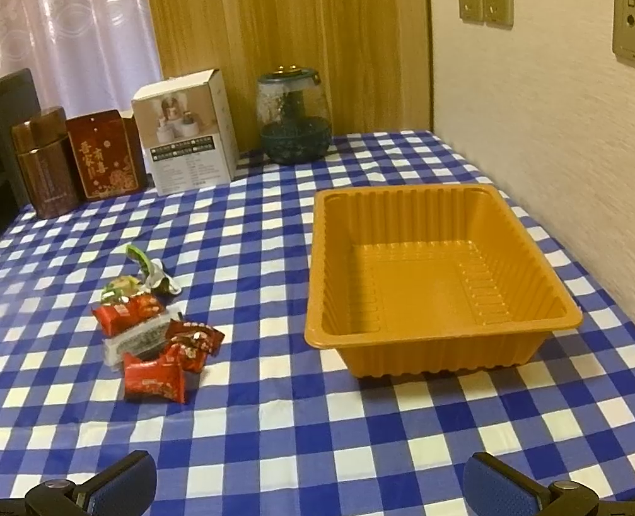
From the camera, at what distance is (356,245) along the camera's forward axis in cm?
56.4

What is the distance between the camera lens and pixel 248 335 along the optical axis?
0.446 meters

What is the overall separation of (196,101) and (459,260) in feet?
1.554

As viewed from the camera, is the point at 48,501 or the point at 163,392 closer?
the point at 48,501

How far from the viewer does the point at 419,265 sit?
519mm

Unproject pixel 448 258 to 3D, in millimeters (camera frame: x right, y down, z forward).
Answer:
(148, -2, 526)

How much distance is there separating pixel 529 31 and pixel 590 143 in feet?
0.591

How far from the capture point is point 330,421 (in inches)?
13.60

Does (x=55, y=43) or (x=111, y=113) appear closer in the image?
(x=111, y=113)

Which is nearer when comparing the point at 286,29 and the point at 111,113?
the point at 111,113

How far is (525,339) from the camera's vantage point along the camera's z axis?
339 millimetres

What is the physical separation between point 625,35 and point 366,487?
1.504ft

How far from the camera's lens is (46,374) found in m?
0.425

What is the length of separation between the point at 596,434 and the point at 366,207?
13.83 inches

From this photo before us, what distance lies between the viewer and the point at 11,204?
0.950m

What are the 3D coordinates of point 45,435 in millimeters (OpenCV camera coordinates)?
(-247, 150, 353)

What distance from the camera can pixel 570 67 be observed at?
1.487 ft

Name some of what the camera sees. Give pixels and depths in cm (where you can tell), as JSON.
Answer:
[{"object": "empty orange tray", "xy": [438, 342], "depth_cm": 34.0}, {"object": "red packet", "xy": [156, 381], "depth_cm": 37.3}, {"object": "clear packet", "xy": [137, 342]}]
